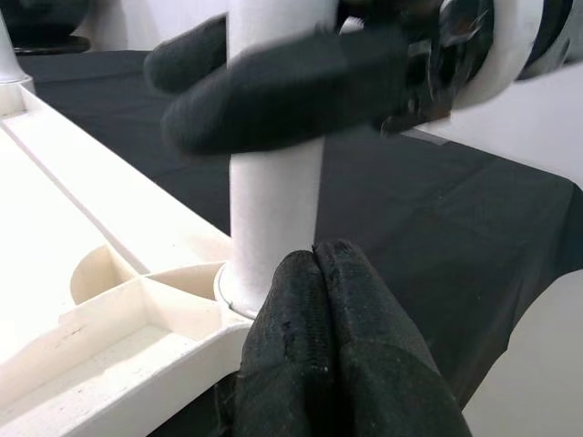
Input: How far off is the spot at pixel [288, 179] from whoever took this picture?
Output: approximately 12.9 cm
Input: Does the spot at pixel [444, 289] appear deeper in the image than the spot at pixel [97, 306]? True or false?
Output: true
Input: I need to know: is the spot at pixel [240, 198] over 30 cm from the camera? True or false?
Output: false
Input: If I'm looking through this camera, how far away is the spot at pixel [283, 289]?
Output: approximately 7.3 cm
Input: Looking at this photo, what's the depth of the spot at pixel [485, 313]?
Output: approximately 25.8 cm
Input: distance camera the spot at pixel [310, 226]
Output: approximately 14.6 cm
Input: what's the real distance the spot at pixel [97, 306] to the spot at pixel [485, 313]
Output: approximately 24.4 cm
Input: What's the spatial distance between the spot at pixel [444, 289] and the spot at pixel [240, 198]?
Output: approximately 18.9 cm
